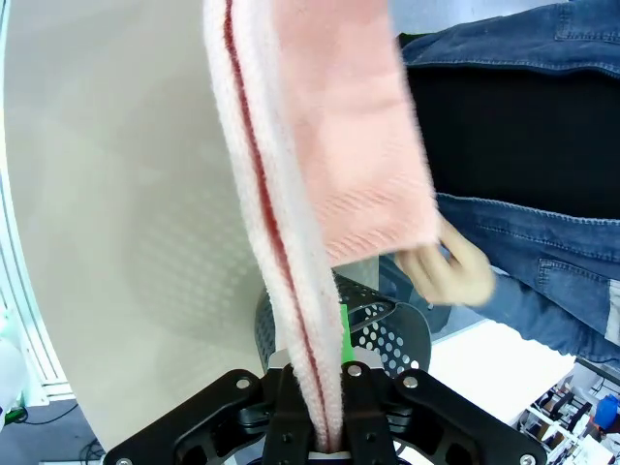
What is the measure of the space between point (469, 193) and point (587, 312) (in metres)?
0.219

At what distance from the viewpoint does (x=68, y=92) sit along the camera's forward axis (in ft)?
1.236

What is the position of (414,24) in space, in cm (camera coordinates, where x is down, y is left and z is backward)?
(-110.2, -52.8, -150.9)

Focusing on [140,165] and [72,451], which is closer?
[140,165]

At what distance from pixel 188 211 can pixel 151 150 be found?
105 millimetres

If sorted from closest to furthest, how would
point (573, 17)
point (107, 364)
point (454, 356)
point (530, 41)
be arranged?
1. point (573, 17)
2. point (530, 41)
3. point (107, 364)
4. point (454, 356)

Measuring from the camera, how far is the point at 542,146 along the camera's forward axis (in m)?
0.320

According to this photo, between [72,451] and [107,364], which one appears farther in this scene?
[72,451]

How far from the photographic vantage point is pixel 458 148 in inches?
16.66

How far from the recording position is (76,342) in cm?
46.1

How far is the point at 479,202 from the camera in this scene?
0.415 meters

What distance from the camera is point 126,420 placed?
0.524 m

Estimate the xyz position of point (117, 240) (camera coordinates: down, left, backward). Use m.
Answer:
(0.002, 0.282, -0.459)

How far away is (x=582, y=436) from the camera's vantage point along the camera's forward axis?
7.215ft

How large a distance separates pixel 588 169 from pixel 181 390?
0.681 m

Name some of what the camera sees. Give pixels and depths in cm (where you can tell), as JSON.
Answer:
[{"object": "towel", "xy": [292, 252]}, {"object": "basket", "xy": [387, 330], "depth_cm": 56.2}]

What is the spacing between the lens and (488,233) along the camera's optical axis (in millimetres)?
421

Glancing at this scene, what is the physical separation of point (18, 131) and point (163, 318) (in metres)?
0.369
